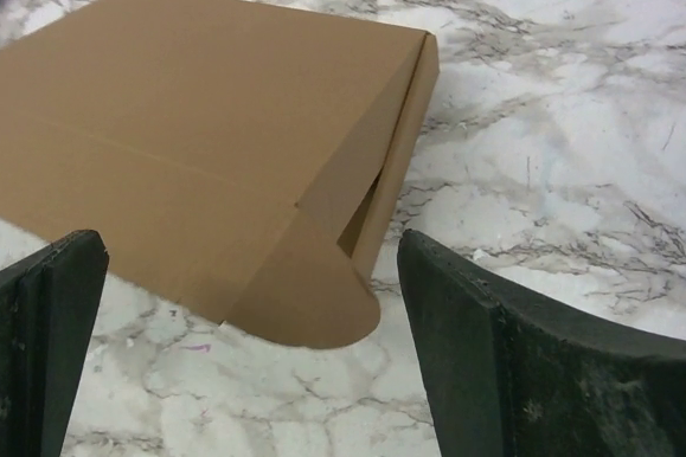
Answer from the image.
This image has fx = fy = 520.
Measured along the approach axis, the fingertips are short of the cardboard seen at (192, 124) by 10.2 cm.
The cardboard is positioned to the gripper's left.
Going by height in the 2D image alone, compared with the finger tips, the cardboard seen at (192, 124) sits higher.
